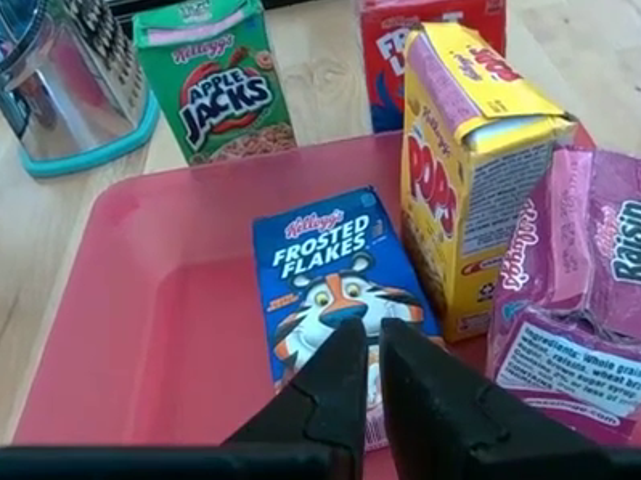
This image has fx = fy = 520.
does moving the translucent pink-red plastic tray at 151,374 to the magenta Raisin Bran box at 601,320 mean bringing it closer to the camera or farther from the camera? Answer: Closer.
Seen in the photo, is the translucent pink-red plastic tray at 151,374 positioned left or right of the magenta Raisin Bran box at 601,320? Answer: Left.
Is the green box at 198,37 within a 14 cm straight-line reach from the fingertips of the gripper? Reply YES or NO. Answer: NO.
